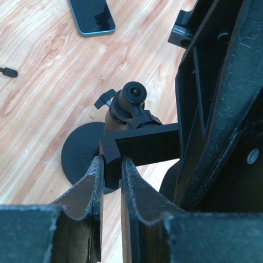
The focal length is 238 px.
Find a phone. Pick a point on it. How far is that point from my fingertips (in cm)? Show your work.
Where the fingertips would meet: pixel (113, 161), depth ≈ 14.9 cm
Phone: pixel (92, 16), depth ≈ 44.2 cm
Ahead = object depth - fingertip depth = 44.2 - 14.9 = 29.3 cm
Right of the fingertips ≈ -4.2 cm
Down from the fingertips ≈ -23.7 cm
Distance = sqrt(ahead^2 + right^2 + down^2) = sqrt(29.3^2 + (-4.2)^2 + (-23.7)^2) = 37.9 cm
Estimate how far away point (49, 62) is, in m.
0.41
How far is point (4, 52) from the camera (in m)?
0.40
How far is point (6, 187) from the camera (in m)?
0.33
